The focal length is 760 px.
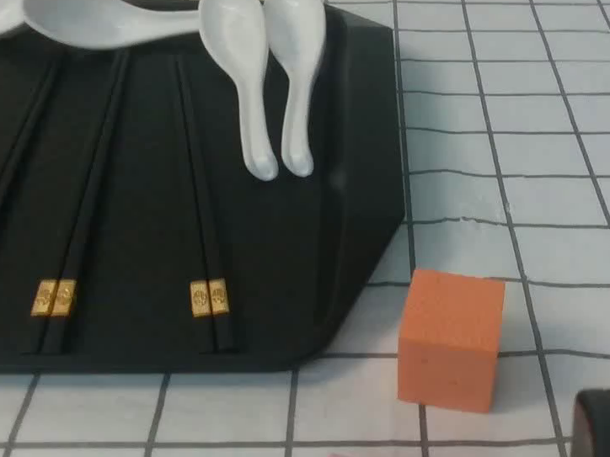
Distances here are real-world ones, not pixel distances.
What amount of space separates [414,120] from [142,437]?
0.700 feet

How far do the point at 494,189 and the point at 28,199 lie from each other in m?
0.210

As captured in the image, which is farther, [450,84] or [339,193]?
[450,84]

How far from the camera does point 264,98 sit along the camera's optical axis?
40.5 centimetres

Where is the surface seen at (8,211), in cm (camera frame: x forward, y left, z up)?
(34.5, 12.8, 0.7)

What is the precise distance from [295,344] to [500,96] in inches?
7.88

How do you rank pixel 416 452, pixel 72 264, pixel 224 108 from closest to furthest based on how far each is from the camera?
pixel 416 452 < pixel 72 264 < pixel 224 108

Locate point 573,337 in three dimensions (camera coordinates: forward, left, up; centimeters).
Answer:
(28.1, -10.1, -4.1)

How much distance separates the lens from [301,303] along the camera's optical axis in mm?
298

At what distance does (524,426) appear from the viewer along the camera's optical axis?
0.253 m

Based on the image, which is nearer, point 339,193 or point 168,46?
point 339,193

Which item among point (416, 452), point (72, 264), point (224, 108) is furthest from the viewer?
point (224, 108)

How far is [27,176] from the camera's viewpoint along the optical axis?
0.364 meters

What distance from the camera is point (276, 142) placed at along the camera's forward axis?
1.231 ft

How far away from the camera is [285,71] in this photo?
41.2 cm

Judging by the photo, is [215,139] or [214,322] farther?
[215,139]

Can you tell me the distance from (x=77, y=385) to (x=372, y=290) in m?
0.115

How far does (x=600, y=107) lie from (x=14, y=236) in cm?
29.1

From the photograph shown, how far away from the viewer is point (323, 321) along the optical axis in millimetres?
285

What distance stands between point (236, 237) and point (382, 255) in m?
0.063

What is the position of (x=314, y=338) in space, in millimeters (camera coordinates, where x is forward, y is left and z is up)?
(276, -3, -40)

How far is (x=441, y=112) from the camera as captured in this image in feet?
1.299

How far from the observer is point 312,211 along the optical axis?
33.8 cm
